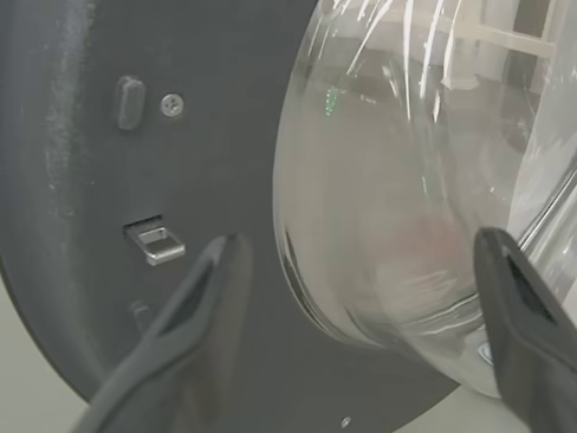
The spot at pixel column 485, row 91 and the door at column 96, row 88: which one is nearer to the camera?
door at column 96, row 88
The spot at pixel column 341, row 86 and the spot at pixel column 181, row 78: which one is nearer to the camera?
spot at pixel column 181, row 78
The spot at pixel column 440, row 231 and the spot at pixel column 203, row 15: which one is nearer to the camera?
spot at pixel column 203, row 15
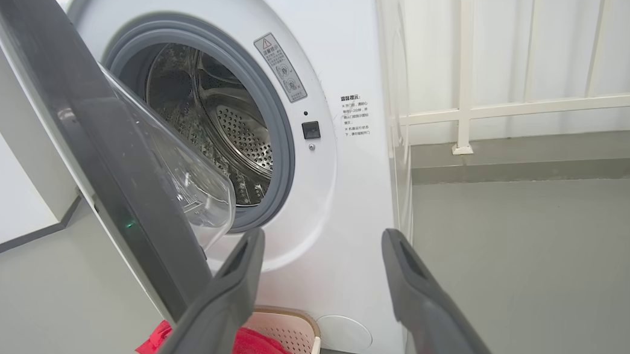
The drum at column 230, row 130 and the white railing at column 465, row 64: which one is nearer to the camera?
drum
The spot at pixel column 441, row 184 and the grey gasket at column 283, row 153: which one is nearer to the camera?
grey gasket at column 283, row 153
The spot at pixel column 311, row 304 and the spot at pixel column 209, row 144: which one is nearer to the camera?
spot at pixel column 311, row 304
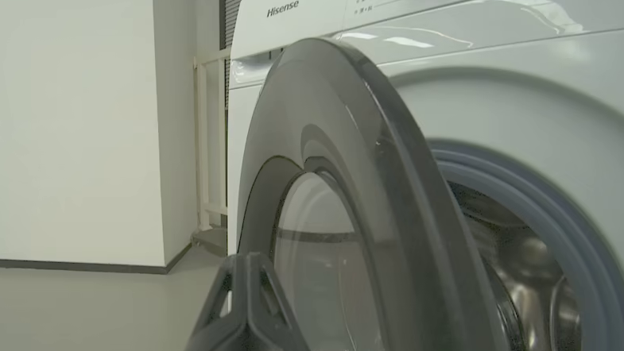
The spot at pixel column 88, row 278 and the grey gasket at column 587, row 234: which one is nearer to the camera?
grey gasket at column 587, row 234
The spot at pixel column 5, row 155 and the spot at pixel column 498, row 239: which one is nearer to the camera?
spot at pixel column 498, row 239
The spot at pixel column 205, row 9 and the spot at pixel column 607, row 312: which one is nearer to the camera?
spot at pixel column 607, row 312
